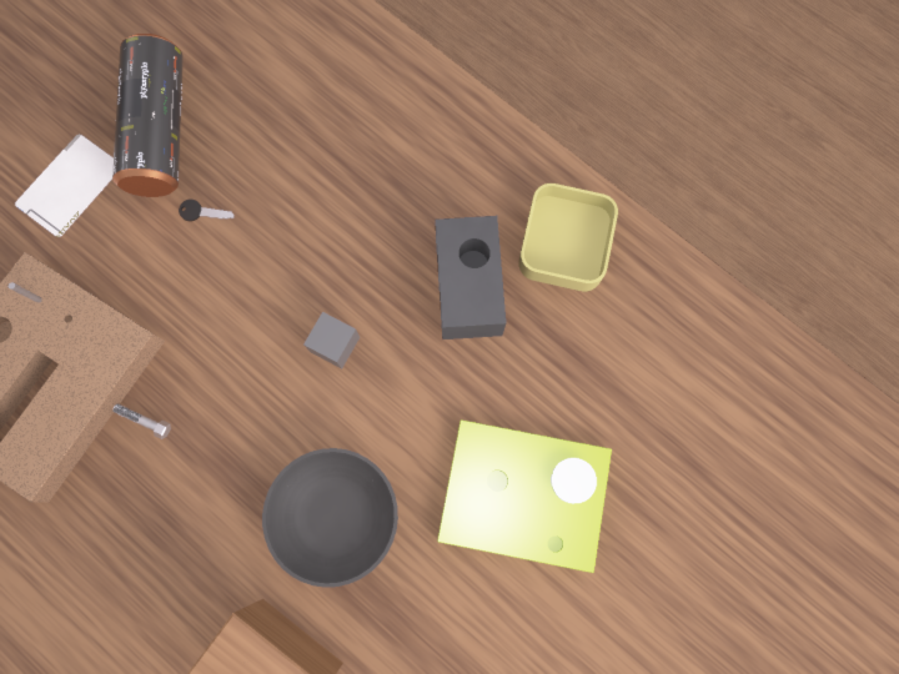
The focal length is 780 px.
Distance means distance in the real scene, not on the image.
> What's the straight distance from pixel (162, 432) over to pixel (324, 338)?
Around 15 centimeters.
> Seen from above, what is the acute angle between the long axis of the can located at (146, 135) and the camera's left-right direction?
Around 88°.
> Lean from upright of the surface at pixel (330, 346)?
Around 90°.
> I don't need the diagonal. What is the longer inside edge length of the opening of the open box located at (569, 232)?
Around 8 centimeters.
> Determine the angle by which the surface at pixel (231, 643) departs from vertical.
Around 90°.
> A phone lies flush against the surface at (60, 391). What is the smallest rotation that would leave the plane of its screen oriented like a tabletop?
Around 0°.
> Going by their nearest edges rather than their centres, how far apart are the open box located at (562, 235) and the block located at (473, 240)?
Around 2 centimeters.
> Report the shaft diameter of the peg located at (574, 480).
Around 4 centimeters.
